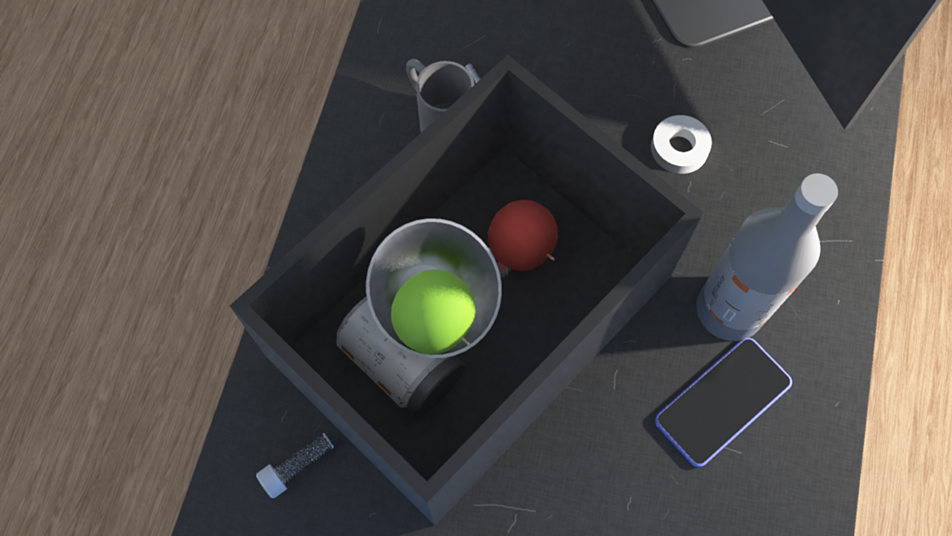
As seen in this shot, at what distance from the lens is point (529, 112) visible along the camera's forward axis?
103.3cm

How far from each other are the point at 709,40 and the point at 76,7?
4.629 feet

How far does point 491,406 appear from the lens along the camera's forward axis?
1.038m

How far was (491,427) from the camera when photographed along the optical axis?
86.2cm

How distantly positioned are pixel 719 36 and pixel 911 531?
0.951 m

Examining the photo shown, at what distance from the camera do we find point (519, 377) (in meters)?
1.050

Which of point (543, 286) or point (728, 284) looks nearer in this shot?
point (728, 284)

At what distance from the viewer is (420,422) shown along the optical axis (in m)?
1.032

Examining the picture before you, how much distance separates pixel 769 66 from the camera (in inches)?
47.09

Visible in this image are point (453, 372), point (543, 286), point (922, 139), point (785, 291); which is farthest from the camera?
point (922, 139)

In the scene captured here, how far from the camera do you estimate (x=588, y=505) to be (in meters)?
1.004

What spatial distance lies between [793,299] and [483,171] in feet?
1.253

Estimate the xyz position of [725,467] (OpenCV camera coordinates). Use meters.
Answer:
(0.262, 0.209, 1.018)

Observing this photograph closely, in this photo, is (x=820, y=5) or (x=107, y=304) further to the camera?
(x=107, y=304)

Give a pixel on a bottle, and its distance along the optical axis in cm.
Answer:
[765, 262], 88.5 cm

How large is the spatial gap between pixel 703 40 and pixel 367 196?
0.509m

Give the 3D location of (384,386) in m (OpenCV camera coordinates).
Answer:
(-0.094, 0.121, 0.992)

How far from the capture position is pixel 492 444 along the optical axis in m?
0.908
